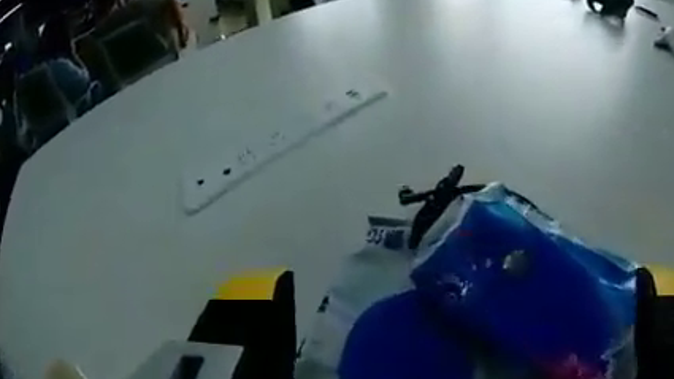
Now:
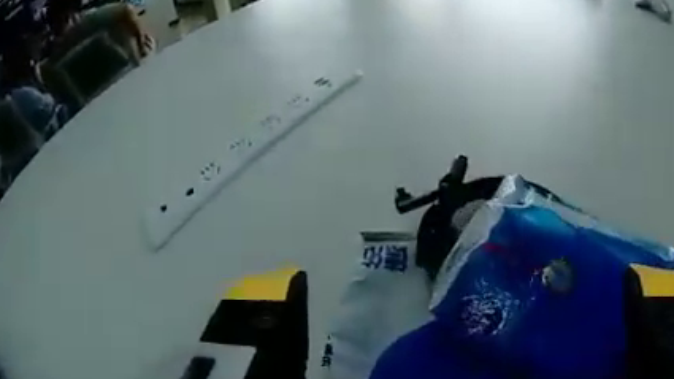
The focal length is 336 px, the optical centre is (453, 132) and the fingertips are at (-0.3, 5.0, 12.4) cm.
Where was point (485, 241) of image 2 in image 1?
[456, 227]
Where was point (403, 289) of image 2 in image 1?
[395, 263]
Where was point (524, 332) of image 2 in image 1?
[484, 305]
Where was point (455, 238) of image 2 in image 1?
[433, 223]
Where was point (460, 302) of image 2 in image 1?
[433, 275]
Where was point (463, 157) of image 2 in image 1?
[461, 166]
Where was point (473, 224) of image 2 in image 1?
[448, 212]
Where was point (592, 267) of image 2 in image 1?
[550, 261]
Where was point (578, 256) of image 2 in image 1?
[537, 251]
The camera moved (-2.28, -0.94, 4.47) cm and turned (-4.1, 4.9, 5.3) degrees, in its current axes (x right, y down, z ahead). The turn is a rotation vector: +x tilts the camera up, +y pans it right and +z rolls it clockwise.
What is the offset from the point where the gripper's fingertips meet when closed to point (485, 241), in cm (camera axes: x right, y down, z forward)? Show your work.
Match in image 1: (456, 227)
Lens distortion: small
With the camera's turn undone = (456, 227) rotated by (4.1, -4.9, -5.3) degrees = (435, 202)
Disparity in x = 435 − 485 = -50 px
Pixels from centre = 435 − 453 = -18 px
Depth = (focal length × move right − pixels from centre × move ahead) / disparity = (336 × (-2.28) − (-18) × 4.47) / (-50) = (-766.08 − (-80.46)) / (-50) = -685.62 / (-50) = 13.7 cm
Right of the camera ≈ 1.3 cm
Down from the camera ≈ 4.6 cm
From the fingertips = (right, down, depth) − fingertips = (1.3, 4.6, 13.7) − (-0.3, 5.0, 12.4) = (1.6, -0.4, 1.3) cm
Between the fingers? maybe
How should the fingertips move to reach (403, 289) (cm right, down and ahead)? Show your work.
Match in image 1: (395, 263)
Lens distortion: large, but it mostly cancels out here
With the camera's turn undone = (395, 263) rotated by (4.1, -4.9, -5.3) degrees = (378, 244)
Disparity in y = 244 − 289 = -45 px
Pixels from centre = 244 − 132 = 112 px
Depth = (focal length × move down − pixels from centre × move ahead) / disparity = (336 × (-0.94) − 112 × 4.47) / (-45) = (-315.84 − 500.64) / (-45) = -816.48 / (-45) = 18.1 cm
Right of the camera ≈ -3.0 cm
Down from the camera ≈ 9.2 cm
From the fingertips = (right, down, depth) − fingertips = (-3.0, 9.2, 18.1) − (-0.3, 5.0, 12.4) = (-2.7, 4.2, 5.7) cm
Between the fingers? no
